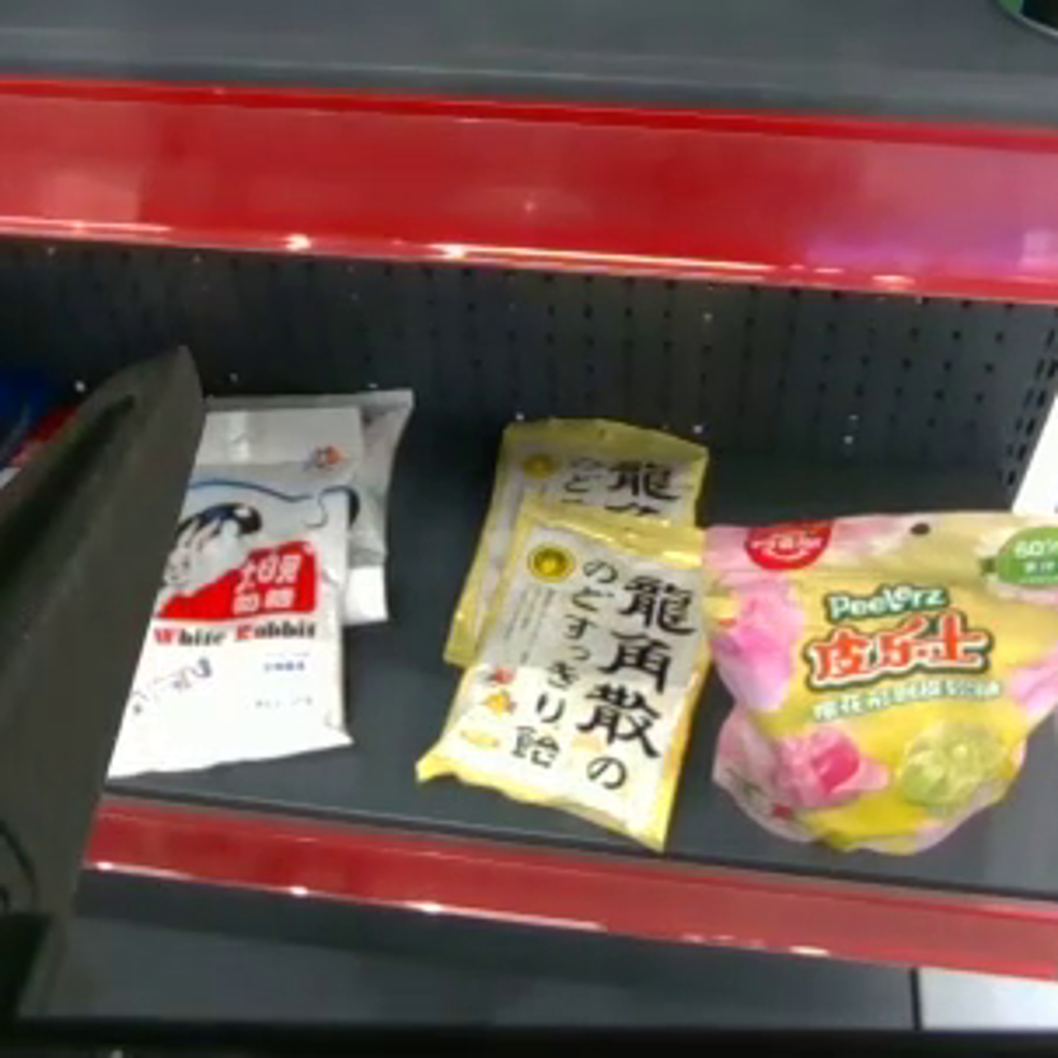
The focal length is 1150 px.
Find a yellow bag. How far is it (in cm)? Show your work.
Location: (588, 675)
Endpoints: (481, 633), (696, 695)
Apparent span = sqrt((696 - 481)^2 + (695 - 633)^2) = 224 px
True span ≈ 12.2 cm
Distance = focal length * true span / apparent span = 1150 * 12.2 / 224 = 62.6 cm
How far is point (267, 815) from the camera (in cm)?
59.5
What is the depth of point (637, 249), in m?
0.278
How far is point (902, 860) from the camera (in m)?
0.578
